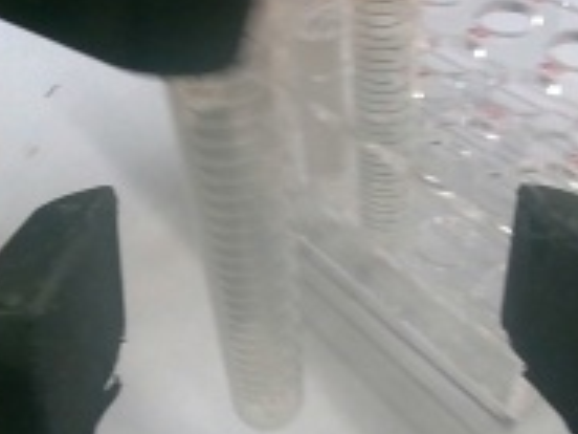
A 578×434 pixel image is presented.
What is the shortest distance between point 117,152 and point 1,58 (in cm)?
10.5

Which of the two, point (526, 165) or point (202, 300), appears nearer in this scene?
point (526, 165)

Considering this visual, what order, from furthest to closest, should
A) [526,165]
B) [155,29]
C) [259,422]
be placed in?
[259,422] > [526,165] > [155,29]

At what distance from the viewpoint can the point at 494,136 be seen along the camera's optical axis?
16.5 cm

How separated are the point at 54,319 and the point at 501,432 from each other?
148 mm

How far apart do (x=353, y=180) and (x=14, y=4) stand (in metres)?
0.131

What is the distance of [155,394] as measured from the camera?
0.205 metres

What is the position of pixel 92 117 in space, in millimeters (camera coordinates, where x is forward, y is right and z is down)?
(298, -86, -43)

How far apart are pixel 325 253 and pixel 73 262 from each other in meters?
0.156

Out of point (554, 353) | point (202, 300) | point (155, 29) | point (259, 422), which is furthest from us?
point (202, 300)

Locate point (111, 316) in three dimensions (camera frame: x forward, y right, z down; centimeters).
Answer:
(9.5, -2.5, 1.4)

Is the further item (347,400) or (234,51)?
(347,400)

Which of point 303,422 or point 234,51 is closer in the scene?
point 234,51

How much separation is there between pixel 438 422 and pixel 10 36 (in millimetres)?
287

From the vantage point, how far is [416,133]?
0.556 ft

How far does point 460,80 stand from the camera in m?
0.181

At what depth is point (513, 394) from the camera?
0.194 meters

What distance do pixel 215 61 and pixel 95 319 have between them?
0.038 metres

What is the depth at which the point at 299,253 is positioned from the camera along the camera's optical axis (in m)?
0.237

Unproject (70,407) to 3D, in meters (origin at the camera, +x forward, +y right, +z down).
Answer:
(0.080, -0.026, 0.023)

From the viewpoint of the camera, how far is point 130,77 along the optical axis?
0.314m

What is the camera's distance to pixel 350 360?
0.207 metres

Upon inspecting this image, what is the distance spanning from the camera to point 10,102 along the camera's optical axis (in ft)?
1.023
